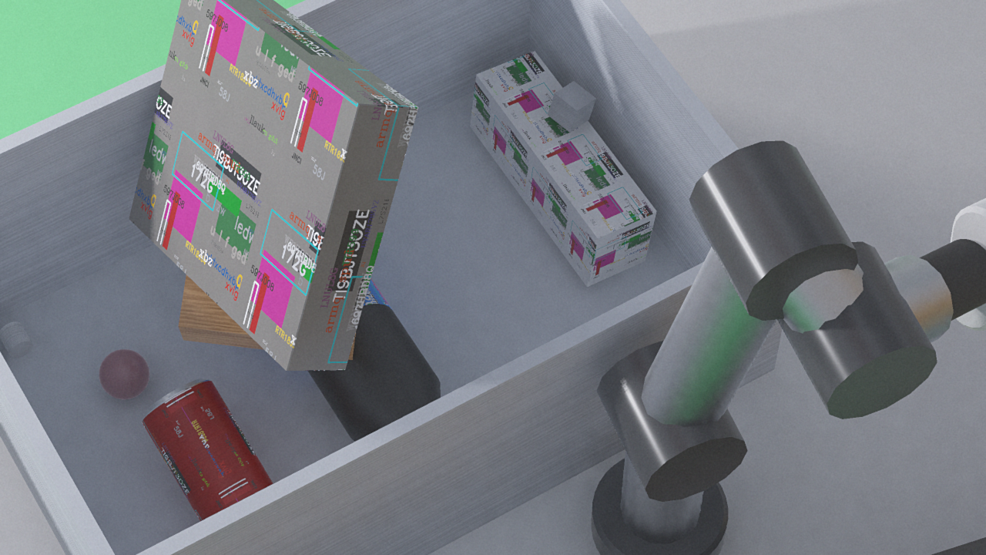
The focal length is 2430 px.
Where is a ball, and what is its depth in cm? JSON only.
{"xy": [124, 374], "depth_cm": 204.1}
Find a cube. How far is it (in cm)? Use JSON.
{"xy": [571, 106], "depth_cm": 210.8}
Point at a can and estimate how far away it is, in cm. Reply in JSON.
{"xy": [204, 448], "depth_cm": 195.4}
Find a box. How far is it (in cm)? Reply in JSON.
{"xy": [561, 171], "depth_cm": 210.5}
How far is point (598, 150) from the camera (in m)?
2.122
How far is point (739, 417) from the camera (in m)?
2.067
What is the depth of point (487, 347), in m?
2.101
